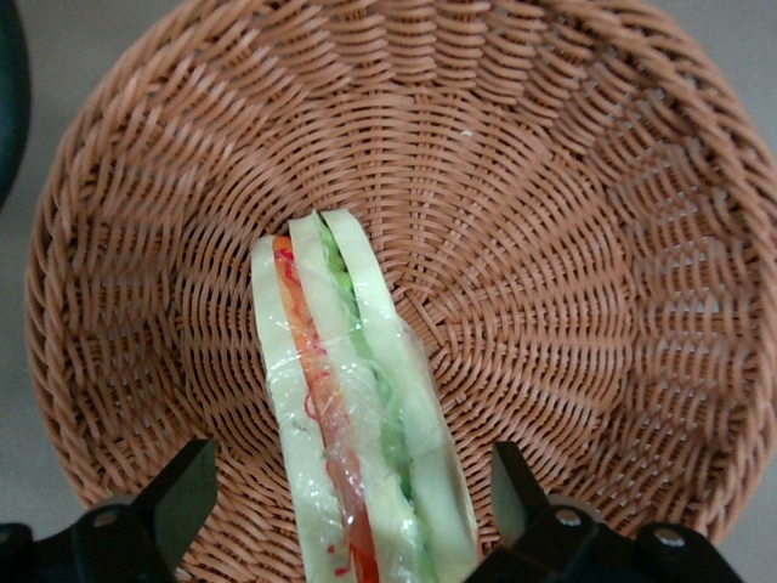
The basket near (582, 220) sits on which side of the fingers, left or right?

Right

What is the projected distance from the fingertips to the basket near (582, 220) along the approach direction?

0.058 m

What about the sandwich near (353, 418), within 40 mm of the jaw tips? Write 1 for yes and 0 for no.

1

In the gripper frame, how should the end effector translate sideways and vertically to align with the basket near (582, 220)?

0.097 m to the right, 0.078 m up

